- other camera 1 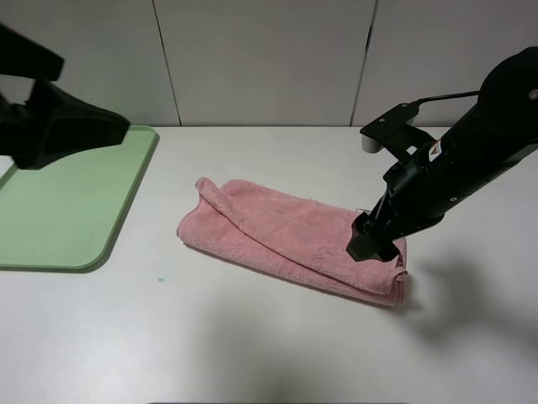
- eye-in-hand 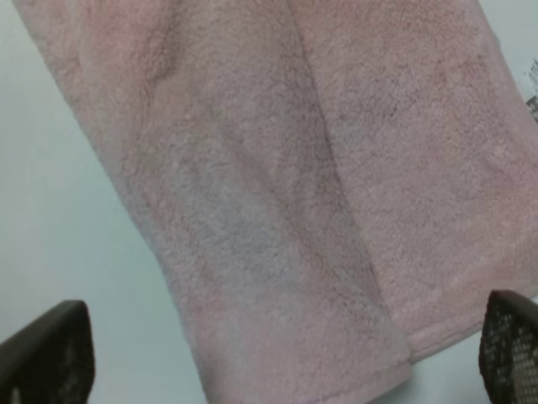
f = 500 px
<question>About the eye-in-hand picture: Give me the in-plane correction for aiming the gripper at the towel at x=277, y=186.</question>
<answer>0 millimetres to the left, 7 millimetres up</answer>
